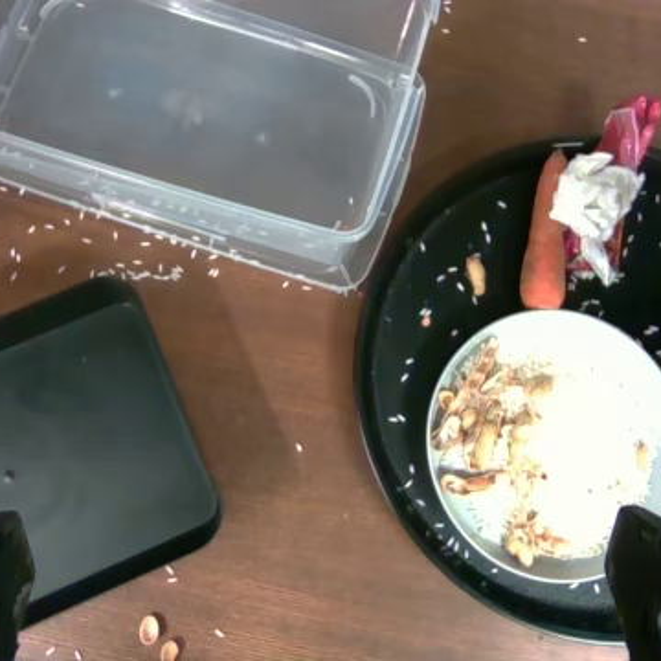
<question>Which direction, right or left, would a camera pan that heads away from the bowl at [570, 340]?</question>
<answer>Left</answer>
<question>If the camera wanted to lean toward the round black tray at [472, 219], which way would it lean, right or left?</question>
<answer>Right</answer>
